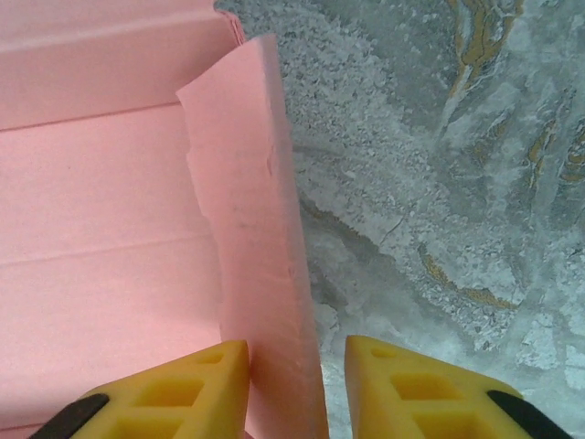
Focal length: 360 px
(1) Distance of pixel <97, 88> from the lens, in inches?
Solution: 3.7
(2) From pixel <460, 396>, how far is pixel <304, 425>, in inches?
Solution: 1.3
(3) Looking from the camera, how much further away is pixel <421, 233> than pixel <460, 396>, in inches?
Solution: 2.1
(4) what is distance of pixel <338, 326> to the camera
[inches]
Solution: 4.8
(5) Is it more than 3.5 in from the camera to pixel <385, 127>? (yes/no)
Solution: yes
(6) What is the depth value of pixel <449, 224>, in inches?
Solution: 4.5
(7) How far into the scene is pixel <304, 425>, counting from the camera, in inches?
Solution: 3.0
